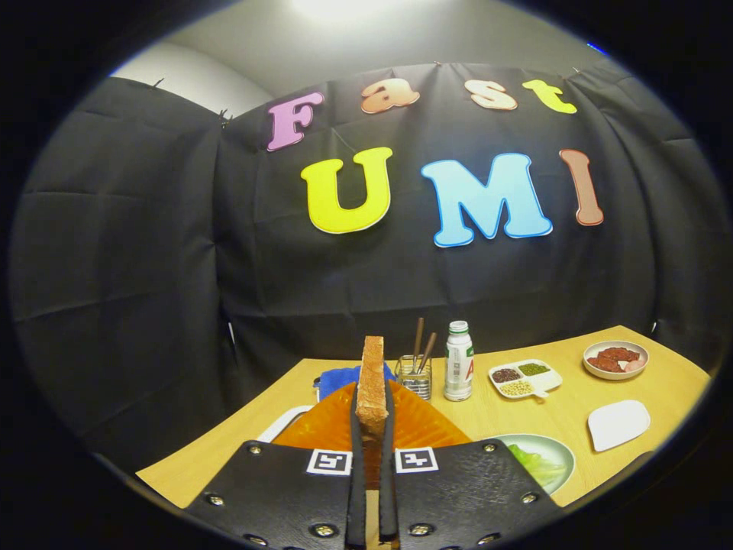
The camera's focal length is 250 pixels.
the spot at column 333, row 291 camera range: 0.763 meters
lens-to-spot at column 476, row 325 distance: 0.662 meters
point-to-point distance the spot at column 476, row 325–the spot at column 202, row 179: 1.203 meters
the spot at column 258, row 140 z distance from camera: 0.834 meters
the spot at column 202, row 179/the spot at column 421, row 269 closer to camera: the spot at column 421, row 269
